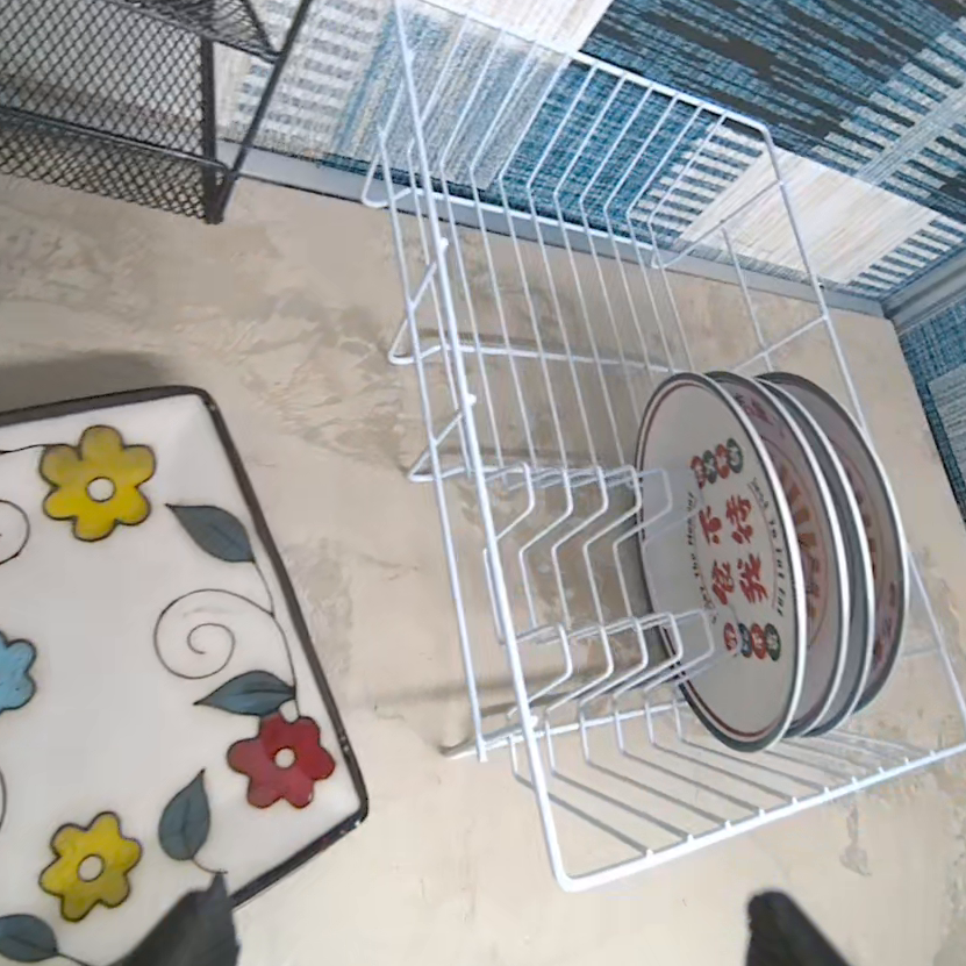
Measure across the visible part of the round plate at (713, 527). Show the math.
Physical size ≈ 20.2 cm
Edges: (697, 374), (741, 749)
Size in pixels = sqrt((741 - 697)^2 + (749 - 374)^2) = 378 px
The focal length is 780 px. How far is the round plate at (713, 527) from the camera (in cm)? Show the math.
Distance = focal length * physical size / size in pixels = 780 * 20.2 / 378 = 41.7 cm
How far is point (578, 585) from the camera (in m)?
0.511
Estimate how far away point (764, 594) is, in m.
0.409
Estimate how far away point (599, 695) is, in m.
0.488
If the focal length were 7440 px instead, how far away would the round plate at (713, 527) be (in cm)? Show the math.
Distance = focal length * physical size / size in pixels = 7440 * 20.2 / 378 = 397.6 cm
